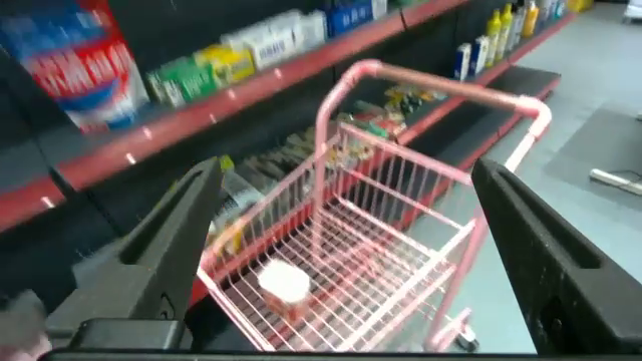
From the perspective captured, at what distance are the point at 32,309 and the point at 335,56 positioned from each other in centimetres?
93.0

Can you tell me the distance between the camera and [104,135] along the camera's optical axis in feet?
1.856

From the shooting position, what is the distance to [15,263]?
791 millimetres

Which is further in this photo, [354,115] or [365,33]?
[354,115]

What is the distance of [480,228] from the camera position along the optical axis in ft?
1.882

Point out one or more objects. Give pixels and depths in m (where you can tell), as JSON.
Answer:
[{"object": "cart", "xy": [439, 82]}, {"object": "tub", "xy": [284, 286], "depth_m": 0.588}]

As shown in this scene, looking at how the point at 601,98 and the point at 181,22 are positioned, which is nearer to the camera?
the point at 181,22

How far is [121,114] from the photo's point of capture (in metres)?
0.586

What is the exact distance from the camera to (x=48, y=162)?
20.31 inches

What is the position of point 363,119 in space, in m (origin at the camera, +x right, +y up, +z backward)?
(0.159, 0.222, -1.219)

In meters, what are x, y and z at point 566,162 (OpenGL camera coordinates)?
(1.320, 0.091, -1.761)

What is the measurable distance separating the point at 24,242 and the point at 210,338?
0.597 m

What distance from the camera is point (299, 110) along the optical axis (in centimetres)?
119.0

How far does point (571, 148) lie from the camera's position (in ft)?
5.993

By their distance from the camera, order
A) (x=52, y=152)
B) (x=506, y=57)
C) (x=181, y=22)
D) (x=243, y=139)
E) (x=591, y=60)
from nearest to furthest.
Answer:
(x=52, y=152)
(x=181, y=22)
(x=243, y=139)
(x=506, y=57)
(x=591, y=60)

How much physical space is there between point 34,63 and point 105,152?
158 millimetres

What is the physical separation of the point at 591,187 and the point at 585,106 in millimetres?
727

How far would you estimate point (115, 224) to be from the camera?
0.917 meters
